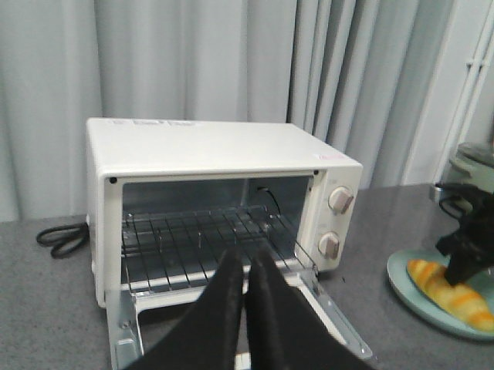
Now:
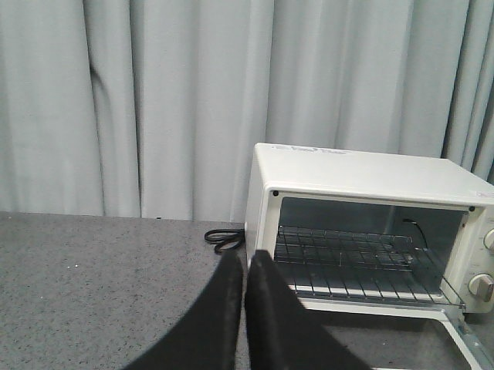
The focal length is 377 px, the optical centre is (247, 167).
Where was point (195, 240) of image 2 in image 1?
[24, 246]
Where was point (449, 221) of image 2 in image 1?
[298, 185]
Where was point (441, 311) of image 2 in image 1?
[297, 276]
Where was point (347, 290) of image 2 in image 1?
[205, 274]
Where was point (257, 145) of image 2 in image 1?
[89, 121]
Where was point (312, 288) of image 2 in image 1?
[167, 279]
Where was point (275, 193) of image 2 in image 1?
[113, 179]
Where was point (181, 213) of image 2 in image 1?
[3, 213]
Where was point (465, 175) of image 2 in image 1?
[307, 139]
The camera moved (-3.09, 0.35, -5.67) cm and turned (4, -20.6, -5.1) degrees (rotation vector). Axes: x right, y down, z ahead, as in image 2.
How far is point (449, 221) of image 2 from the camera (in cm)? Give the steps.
Same point in image 1: (298, 185)
Lens distortion: small
With the camera's turn undone = (298, 185) rotated by (-4, 20.6, 5.1) degrees = (447, 227)
Shift in y = 227 - 221 = 6 px, too small to triangulate
Estimated depth ≈ 57.1 cm
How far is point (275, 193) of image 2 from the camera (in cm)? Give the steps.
Same point in image 1: (113, 179)
Lens distortion: small
With the camera's turn undone = (113, 179) rotated by (-4, 20.6, 5.1) degrees = (252, 199)
Shift in x = 252 - 275 = -23 px
Pixels from centre = 252 - 247 = 5 px
Depth = (focal length · move right - pixels from centre · move ahead) / shift = (377 · (-3.09) - 5 · (-5.67)) / (-23) = (-1164.93 - (-28.35)) / (-23) = -1136.58 / (-23) = 49.4 cm
